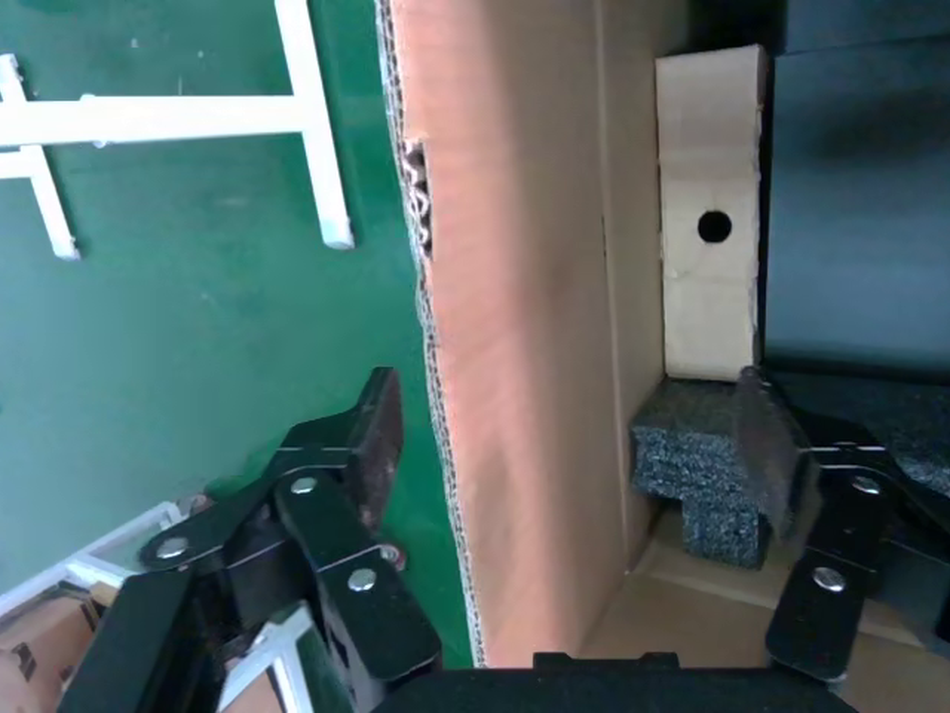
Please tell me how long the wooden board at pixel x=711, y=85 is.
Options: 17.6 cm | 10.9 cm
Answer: 17.6 cm
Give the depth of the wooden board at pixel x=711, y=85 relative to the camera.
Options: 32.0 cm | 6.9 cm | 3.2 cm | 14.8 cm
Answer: 32.0 cm
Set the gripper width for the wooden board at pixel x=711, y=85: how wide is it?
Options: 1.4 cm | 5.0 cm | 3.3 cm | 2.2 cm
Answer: 5.0 cm
